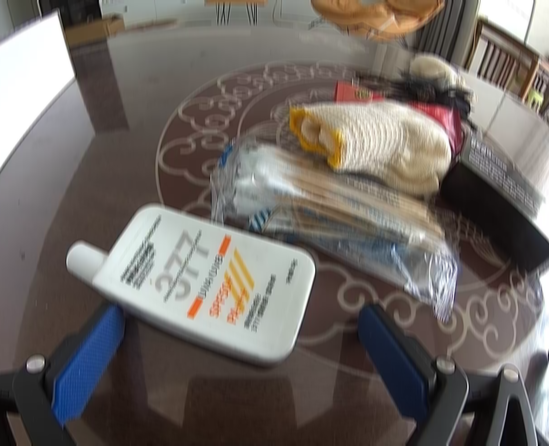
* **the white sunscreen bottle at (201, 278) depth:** 4.3 inches
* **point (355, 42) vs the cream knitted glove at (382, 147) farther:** Point (355, 42)
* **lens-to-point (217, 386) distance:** 3.8 inches
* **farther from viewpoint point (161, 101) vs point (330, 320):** Point (161, 101)
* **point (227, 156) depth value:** 5.3 inches
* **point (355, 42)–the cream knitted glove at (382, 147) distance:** 15.1 inches
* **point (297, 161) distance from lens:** 5.7 inches
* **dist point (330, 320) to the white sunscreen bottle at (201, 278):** 2.4 inches
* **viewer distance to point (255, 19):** 77.8 inches
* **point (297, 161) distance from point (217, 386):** 4.5 inches
